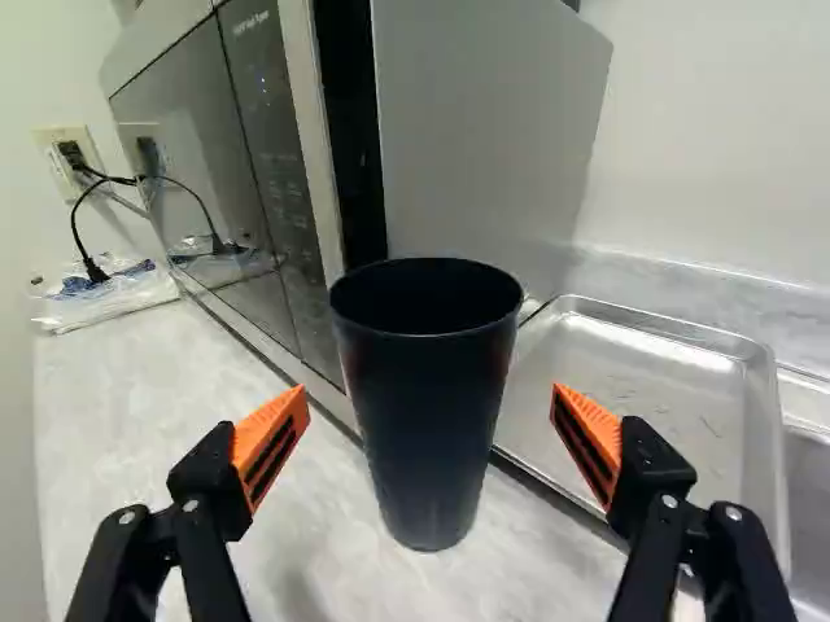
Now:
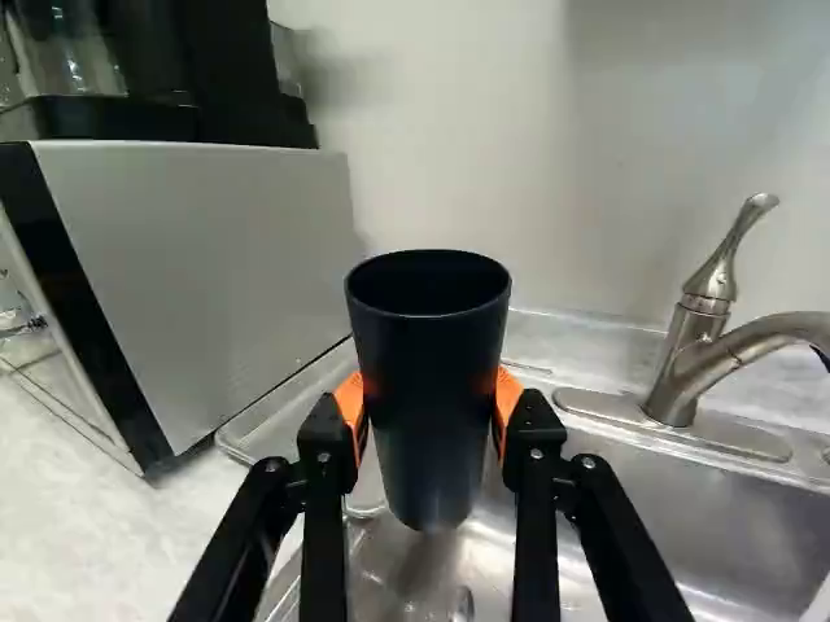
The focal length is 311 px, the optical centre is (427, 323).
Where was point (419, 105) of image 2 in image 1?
out of view
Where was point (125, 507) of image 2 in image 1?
[338, 474]
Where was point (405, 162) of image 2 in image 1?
[689, 62]
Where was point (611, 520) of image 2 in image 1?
on the gripper
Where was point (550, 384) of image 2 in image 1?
out of view
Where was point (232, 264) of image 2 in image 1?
[500, 172]
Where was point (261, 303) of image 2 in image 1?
[505, 238]
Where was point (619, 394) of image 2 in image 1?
out of view
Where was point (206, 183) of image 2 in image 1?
[510, 32]
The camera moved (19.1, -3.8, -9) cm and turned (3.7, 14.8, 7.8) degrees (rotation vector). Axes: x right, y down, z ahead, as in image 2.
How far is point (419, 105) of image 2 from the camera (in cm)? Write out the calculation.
Match in image 1: out of view, so can't triangulate
Estimated depth ≈ 46.3 cm
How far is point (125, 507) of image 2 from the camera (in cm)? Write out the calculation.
Match in image 1: (338, 474)
Lens distortion: too large to triangulate
Estimated depth ≈ 30.0 cm
